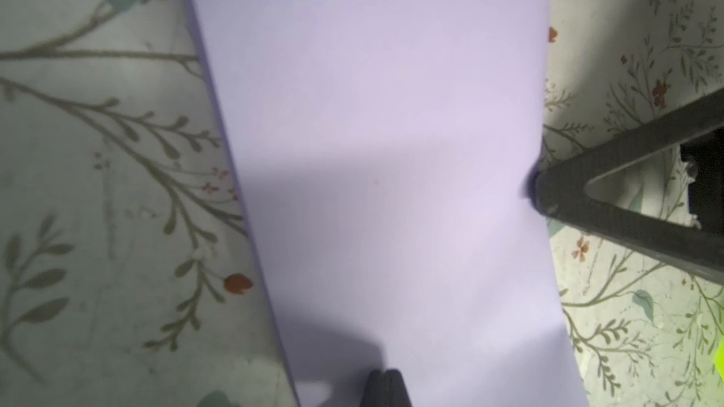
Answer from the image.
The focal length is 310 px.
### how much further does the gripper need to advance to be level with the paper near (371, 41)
Approx. 2.4 centimeters

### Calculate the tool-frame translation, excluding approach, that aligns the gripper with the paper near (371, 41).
Left: 0.3 centimeters; up: 8.8 centimeters

